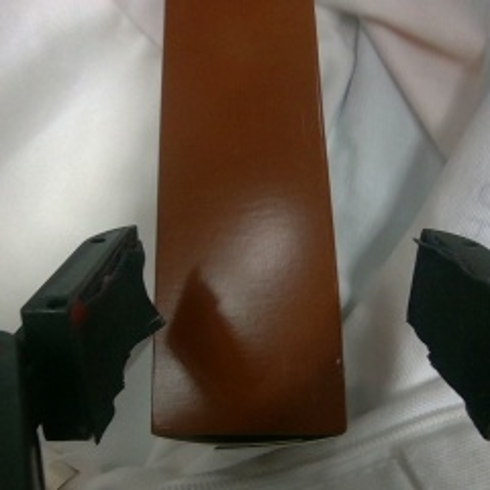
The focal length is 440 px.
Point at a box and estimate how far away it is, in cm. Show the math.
Position in the image: (243, 215)
Edge pixels: (158, 220), (331, 220)
Span in pixels = 331 - 158 = 173 px
Actual span ≈ 4.8 cm
Distance = focal length × actual span / span in pixels = 440 × 4.8 / 173 = 12.2 cm
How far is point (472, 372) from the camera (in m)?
0.078
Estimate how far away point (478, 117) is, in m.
0.146
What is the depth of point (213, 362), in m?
0.111
